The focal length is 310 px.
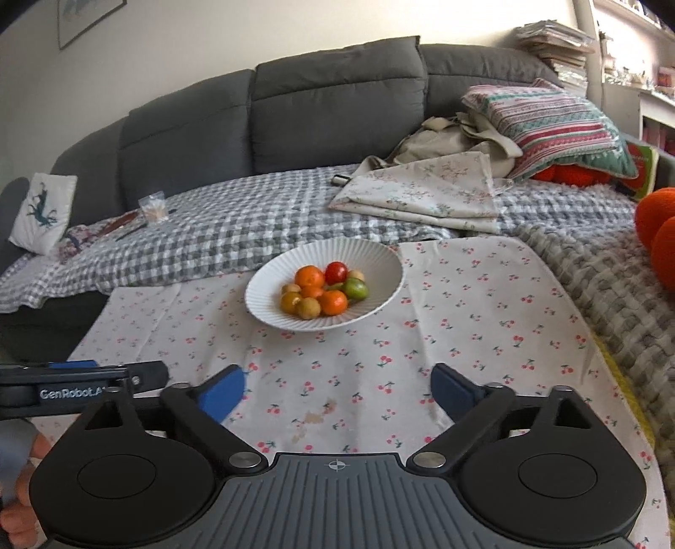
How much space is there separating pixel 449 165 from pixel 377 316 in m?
0.402

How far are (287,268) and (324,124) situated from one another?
0.620 metres

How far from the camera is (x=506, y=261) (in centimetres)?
41.4

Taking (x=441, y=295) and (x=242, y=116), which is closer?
(x=441, y=295)

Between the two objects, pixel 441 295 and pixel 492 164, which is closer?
pixel 441 295

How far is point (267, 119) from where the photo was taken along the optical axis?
0.916 metres

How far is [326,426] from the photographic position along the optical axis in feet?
0.916

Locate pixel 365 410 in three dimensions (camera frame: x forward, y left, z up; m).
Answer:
(0.286, -0.025, -0.113)

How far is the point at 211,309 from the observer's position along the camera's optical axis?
0.466 metres

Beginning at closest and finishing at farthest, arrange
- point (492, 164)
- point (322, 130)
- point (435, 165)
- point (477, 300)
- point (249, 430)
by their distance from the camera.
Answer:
point (249, 430) → point (477, 300) → point (492, 164) → point (435, 165) → point (322, 130)

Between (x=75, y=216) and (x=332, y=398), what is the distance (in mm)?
1401

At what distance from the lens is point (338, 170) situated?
2.847 ft

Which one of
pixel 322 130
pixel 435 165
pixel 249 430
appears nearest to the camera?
pixel 249 430

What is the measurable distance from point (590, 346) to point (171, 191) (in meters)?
1.218

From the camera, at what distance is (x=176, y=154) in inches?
37.62

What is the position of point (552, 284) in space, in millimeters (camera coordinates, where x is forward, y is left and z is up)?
(343, -280, 10)

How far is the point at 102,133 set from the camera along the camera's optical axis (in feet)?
3.247

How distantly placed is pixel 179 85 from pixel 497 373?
147.2cm

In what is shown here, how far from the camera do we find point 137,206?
1.024 m

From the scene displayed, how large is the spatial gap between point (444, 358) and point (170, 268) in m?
0.511

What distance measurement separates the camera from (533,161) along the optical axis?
1.724 feet

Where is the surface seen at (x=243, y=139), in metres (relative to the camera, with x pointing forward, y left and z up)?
(0.956, 0.327, 0.519)

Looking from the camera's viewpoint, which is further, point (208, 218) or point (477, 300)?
point (208, 218)
